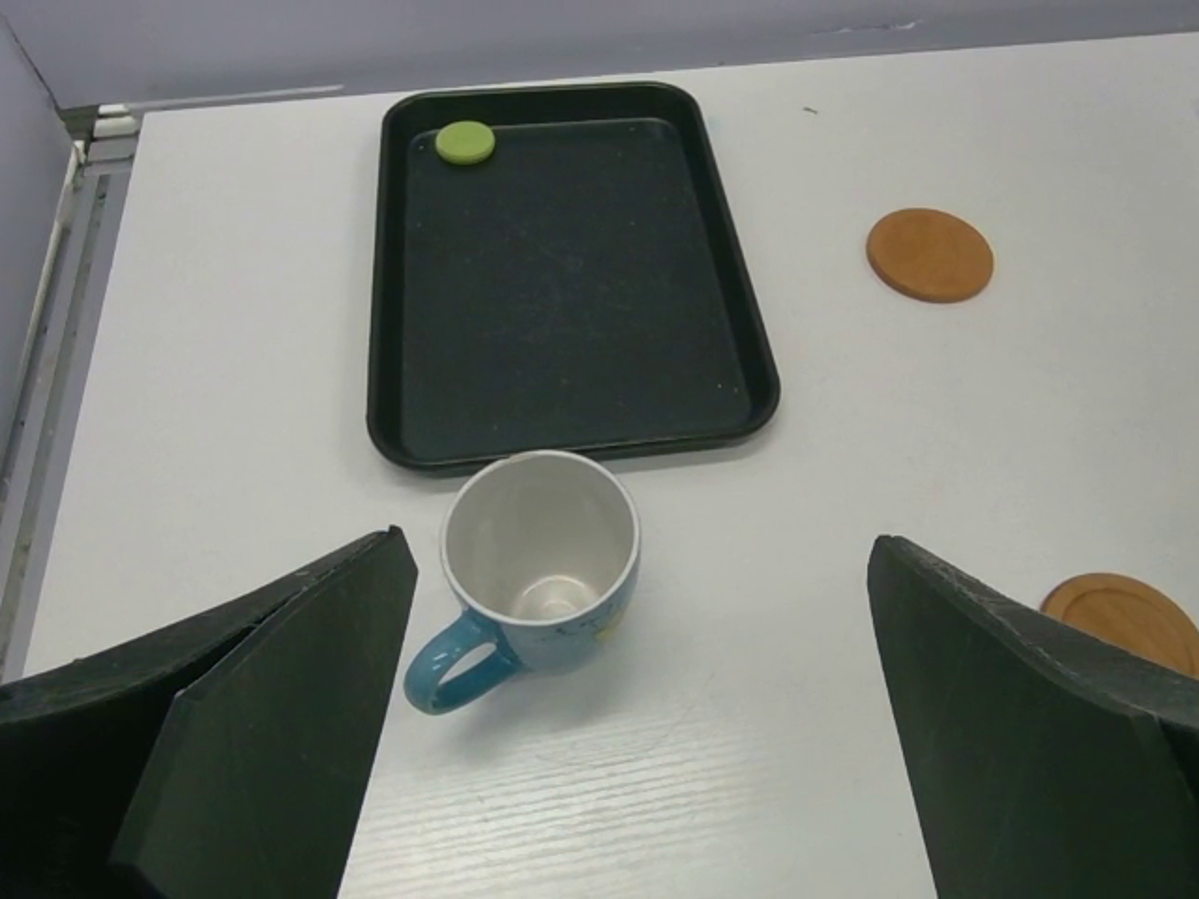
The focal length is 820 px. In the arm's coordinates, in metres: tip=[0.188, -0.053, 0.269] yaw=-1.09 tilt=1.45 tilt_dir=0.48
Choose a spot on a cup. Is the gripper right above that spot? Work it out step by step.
Cup: pixel (538, 542)
Spot straight below the gripper: (636, 805)
Gap right in the picture: about -0.052 m
Gap up in the picture: about 0.113 m
Picture right, in the arm's axes = (cos(yaw), sin(yaw)) = (cos(-1.09), sin(-1.09)) = (0.462, -0.887)
Picture up, in the arm's axes = (-sin(yaw), cos(yaw)) = (0.887, 0.462)
Move = gap right * picture right + gap up * picture up = -0.052 * (0.462, -0.887) + 0.113 * (0.887, 0.462) = (0.076, 0.098) m
Target = tip + move = (0.188, -0.053) + (0.076, 0.098) = (0.264, 0.045) m
Length of the move = sqrt(0.076^2 + 0.098^2) = 0.124 m
Lined up (within 0.02 m)? 0.124 >= 0.02, so no
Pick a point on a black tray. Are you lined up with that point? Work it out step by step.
Black tray: pixel (566, 323)
Spot straight below the gripper: (636, 805)
Gap right in the picture: about -0.055 m
Gap up in the picture: about 0.293 m
Picture right, in the arm's axes = (cos(yaw), sin(yaw)) = (cos(-1.09), sin(-1.09)) = (0.462, -0.887)
Picture up, in the arm's axes = (-sin(yaw), cos(yaw)) = (0.887, 0.462)
Move = gap right * picture right + gap up * picture up = -0.055 * (0.462, -0.887) + 0.293 * (0.887, 0.462) = (0.234, 0.184) m
Target = tip + move = (0.188, -0.053) + (0.234, 0.184) = (0.422, 0.131) m
Length of the move = sqrt(0.234^2 + 0.184^2) = 0.298 m
Lined up (within 0.02 m)? 0.298 >= 0.02, so no
